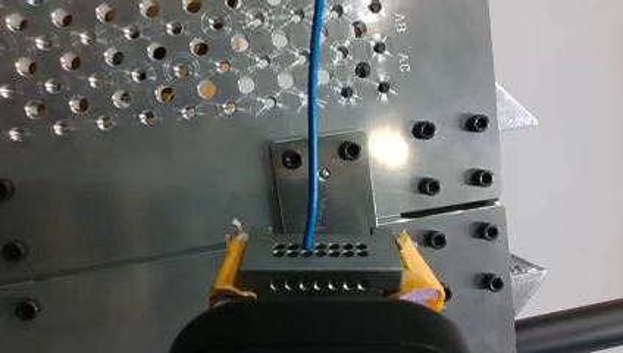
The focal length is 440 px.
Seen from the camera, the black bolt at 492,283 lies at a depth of 25 centimetres.
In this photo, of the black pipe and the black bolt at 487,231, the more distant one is the black pipe.
